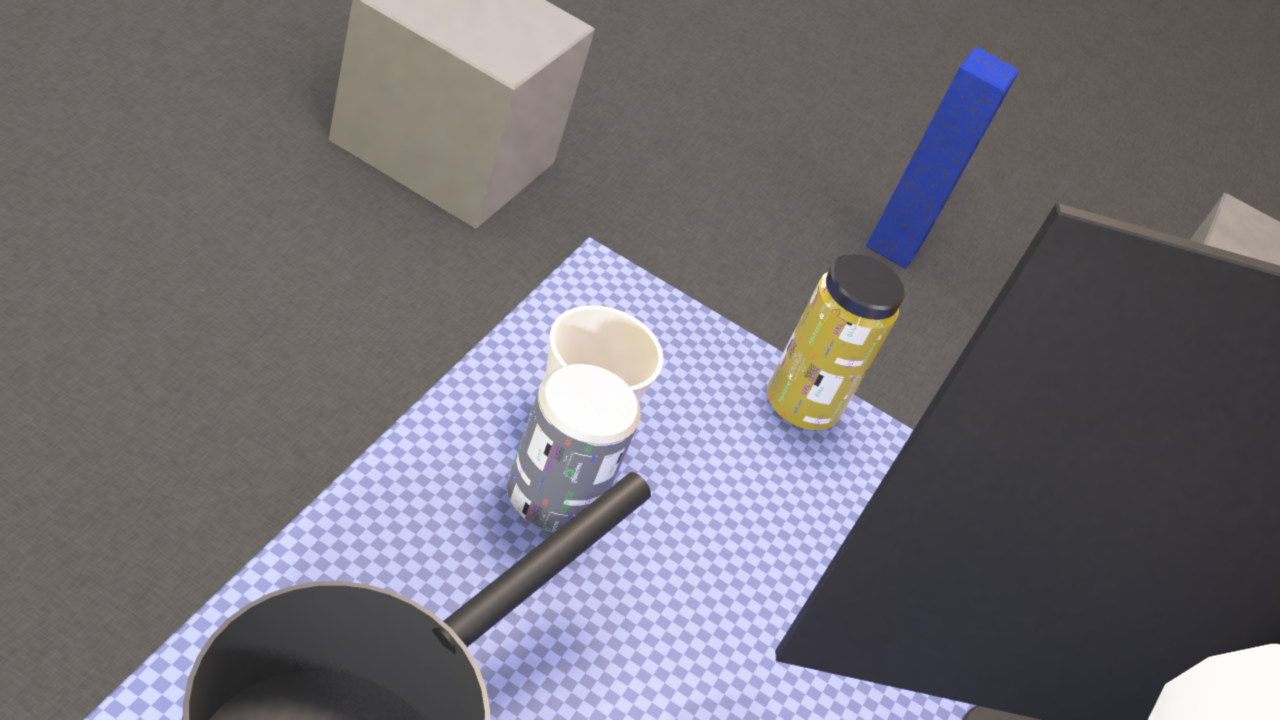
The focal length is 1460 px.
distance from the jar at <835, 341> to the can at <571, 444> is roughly 25.9 cm
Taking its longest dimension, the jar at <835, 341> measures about 15.4 cm.
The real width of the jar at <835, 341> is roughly 6.5 cm.
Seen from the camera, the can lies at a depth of 99.7 cm.
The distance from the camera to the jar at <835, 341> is 114.4 cm.
